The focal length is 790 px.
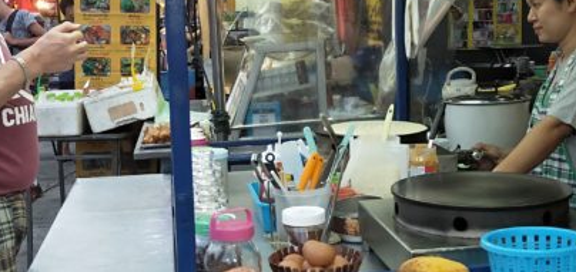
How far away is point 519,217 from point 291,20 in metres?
3.59

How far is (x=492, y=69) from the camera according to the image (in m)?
7.33

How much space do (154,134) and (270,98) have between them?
30.8 inches

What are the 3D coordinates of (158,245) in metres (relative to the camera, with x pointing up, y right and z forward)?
(-0.34, -0.40, 2.47)

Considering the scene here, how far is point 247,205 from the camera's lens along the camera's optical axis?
9.27 ft

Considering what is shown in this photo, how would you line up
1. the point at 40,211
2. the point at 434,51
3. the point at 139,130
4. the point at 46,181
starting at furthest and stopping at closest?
the point at 46,181
the point at 40,211
the point at 139,130
the point at 434,51

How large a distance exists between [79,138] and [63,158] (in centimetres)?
21

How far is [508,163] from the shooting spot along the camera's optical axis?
8.28ft

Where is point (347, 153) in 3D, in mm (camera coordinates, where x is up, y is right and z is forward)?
(-54, 187, 2491)

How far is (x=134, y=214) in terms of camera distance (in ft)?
9.55

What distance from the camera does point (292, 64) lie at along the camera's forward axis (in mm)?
4860

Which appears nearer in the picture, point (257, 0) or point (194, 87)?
point (257, 0)

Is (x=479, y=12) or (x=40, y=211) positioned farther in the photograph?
(x=479, y=12)

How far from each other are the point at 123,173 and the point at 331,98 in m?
1.92

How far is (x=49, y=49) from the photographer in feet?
6.92

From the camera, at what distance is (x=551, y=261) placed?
152cm

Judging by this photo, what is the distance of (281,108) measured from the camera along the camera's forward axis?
4.89 metres

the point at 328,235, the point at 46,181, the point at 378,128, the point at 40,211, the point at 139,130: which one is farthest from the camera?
the point at 46,181

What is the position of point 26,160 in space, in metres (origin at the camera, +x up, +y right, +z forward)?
(-0.07, -0.74, 2.29)

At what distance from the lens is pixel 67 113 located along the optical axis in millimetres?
5377

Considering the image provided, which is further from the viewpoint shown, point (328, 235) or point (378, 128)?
point (378, 128)

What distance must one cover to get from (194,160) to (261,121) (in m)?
2.22

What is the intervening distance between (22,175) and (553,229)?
1.45 metres
